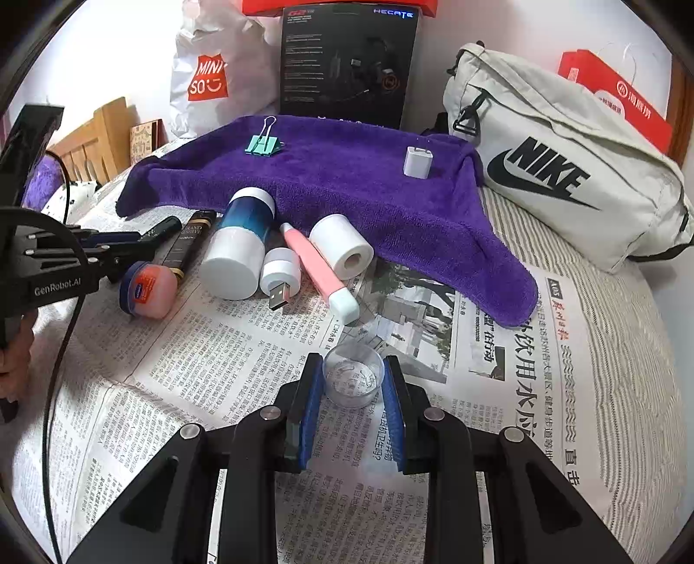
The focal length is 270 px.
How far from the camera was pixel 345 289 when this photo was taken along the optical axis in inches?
5.49

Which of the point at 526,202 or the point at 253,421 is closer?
the point at 253,421

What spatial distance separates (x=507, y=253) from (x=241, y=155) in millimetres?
316

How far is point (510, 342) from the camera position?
142 mm

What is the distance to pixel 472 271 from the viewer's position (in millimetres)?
153

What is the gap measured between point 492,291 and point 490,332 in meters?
0.025

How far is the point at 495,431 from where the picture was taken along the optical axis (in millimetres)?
106

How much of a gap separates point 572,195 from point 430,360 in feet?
0.822

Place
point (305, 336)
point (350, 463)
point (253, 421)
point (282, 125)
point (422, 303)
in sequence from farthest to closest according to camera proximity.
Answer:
point (282, 125) > point (422, 303) > point (305, 336) > point (350, 463) > point (253, 421)

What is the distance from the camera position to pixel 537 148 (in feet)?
0.668

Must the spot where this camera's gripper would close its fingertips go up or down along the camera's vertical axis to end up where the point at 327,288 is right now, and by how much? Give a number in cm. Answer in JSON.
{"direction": "up", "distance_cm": 4.0}

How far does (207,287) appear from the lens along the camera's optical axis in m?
0.137

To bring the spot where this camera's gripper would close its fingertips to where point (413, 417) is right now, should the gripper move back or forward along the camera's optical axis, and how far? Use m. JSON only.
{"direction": "back", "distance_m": 0.054}

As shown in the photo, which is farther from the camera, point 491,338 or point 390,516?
point 491,338

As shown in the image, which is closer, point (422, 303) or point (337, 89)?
point (422, 303)

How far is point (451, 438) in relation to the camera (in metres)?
0.064

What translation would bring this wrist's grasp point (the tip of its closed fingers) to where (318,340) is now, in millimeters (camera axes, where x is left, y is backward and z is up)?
(19, -7, 13)

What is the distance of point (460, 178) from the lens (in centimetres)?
23.7

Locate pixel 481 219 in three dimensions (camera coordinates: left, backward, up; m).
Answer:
(-0.088, -0.162, 0.052)

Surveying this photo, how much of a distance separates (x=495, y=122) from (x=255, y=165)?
0.279 m

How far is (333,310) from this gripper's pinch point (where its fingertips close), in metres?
0.034

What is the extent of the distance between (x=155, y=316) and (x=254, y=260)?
0.072 metres

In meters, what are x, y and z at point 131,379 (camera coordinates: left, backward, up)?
(0.120, -0.102, -0.046)

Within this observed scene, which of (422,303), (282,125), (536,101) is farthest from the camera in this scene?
(282,125)

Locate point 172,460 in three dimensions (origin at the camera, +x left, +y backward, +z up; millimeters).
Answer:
(49, -49, -45)

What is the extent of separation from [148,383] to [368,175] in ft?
0.861

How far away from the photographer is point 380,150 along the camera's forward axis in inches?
11.86
